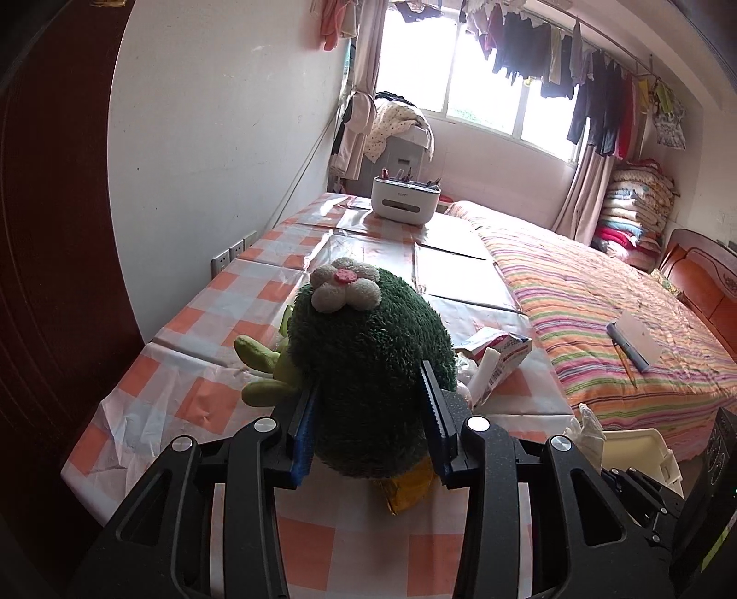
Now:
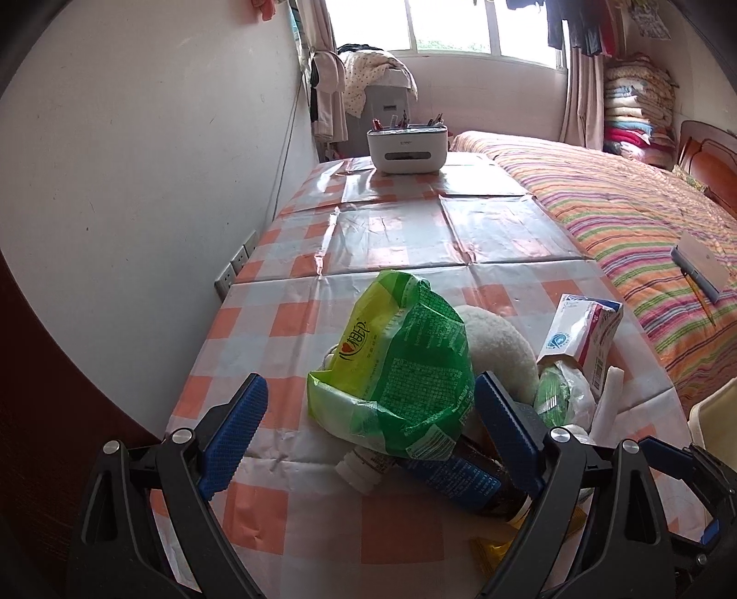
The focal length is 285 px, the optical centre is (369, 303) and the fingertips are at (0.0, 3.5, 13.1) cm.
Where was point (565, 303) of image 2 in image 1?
[483, 330]
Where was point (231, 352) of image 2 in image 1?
[223, 300]
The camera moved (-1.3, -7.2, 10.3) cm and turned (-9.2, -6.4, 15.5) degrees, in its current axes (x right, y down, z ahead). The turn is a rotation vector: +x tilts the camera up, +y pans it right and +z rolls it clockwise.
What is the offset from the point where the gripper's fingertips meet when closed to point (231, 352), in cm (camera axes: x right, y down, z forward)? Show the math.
Same point in image 1: (223, 300)
Lens distortion: small
With the camera's turn undone = (223, 300) rotated by (9.2, 6.4, -15.5) degrees = (259, 289)
Disparity in y = 289 - 352 = -63 px
Pixels from centre = 289 - 303 = -14 px
Depth = (focal length * move down - pixels from centre * move ahead) / disparity = (285 * (-7.2) - (-14) * 10.3) / (-63) = (-2052 - (-144.2)) / (-63) = -1907.8 / (-63) = 30.3 cm
Right of the camera ≈ -16.3 cm
Down from the camera ≈ 5.8 cm
From the fingertips = (right, down, depth) - fingertips = (-16.3, 5.8, 30.3) - (0.0, 3.5, 13.1) = (-16.3, 2.3, 17.2) cm
Between the fingers? no
